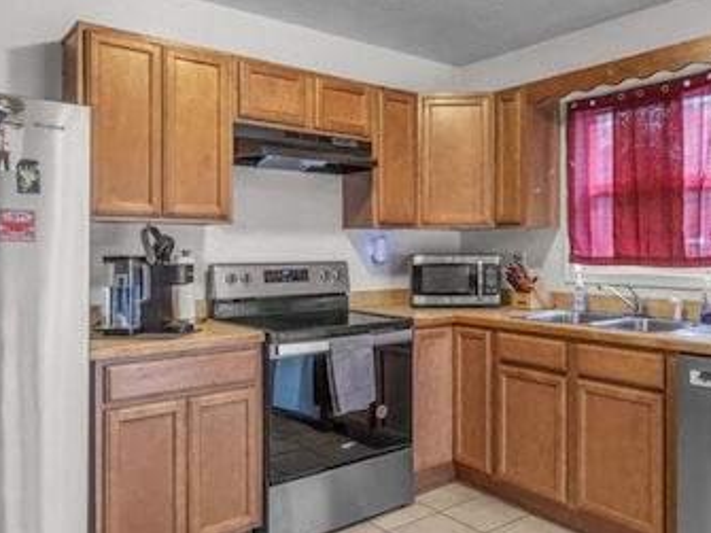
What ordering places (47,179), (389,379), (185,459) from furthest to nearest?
1. (389,379)
2. (185,459)
3. (47,179)

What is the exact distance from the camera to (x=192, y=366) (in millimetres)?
2691

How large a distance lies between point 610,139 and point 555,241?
697 mm

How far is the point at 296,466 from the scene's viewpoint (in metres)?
2.95

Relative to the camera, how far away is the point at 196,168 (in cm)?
299

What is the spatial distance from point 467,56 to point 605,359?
7.89 ft

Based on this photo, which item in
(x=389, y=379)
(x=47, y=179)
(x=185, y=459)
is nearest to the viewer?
(x=47, y=179)

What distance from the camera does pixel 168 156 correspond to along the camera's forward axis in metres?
2.91

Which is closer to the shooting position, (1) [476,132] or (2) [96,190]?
(2) [96,190]

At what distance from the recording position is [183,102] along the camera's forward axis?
2947 millimetres

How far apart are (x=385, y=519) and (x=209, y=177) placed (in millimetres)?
1830

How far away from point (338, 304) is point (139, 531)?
5.21 feet

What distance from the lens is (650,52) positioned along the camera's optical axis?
9.83ft

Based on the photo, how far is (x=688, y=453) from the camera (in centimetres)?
230

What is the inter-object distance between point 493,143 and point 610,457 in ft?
6.34

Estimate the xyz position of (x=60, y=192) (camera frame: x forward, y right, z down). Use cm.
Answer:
(218, -92, -24)

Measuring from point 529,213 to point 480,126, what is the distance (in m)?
0.61

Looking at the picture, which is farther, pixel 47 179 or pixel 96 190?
pixel 96 190

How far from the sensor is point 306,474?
2.94 m

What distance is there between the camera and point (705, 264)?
295 cm

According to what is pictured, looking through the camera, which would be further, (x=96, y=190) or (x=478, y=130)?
(x=478, y=130)

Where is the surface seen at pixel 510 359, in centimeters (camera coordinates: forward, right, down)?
(313, 79, 47)

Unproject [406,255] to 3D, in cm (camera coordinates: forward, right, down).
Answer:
(414, 35, -7)
